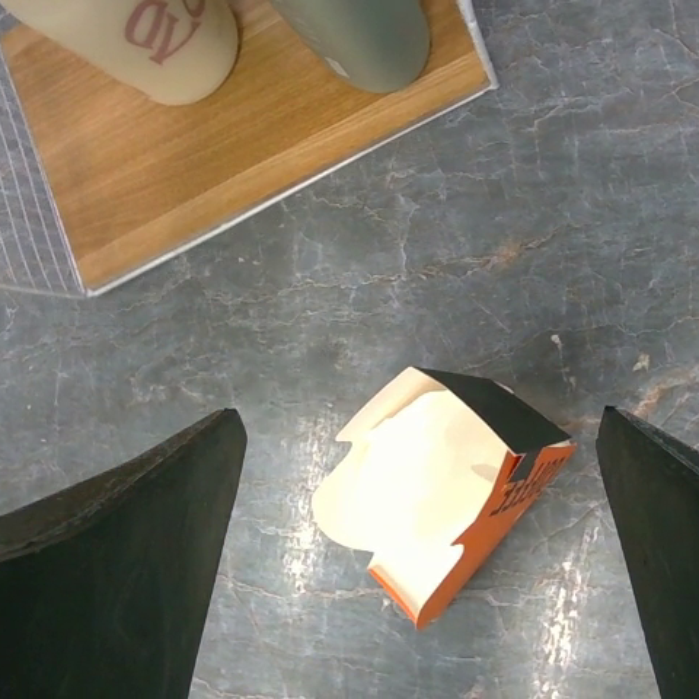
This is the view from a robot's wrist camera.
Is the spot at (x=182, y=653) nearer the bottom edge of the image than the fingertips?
Yep.
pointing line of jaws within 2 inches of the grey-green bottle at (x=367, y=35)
Yep.
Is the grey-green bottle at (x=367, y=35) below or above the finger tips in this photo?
Above.
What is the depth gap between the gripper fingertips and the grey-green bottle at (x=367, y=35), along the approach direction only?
About 237 millimetres.
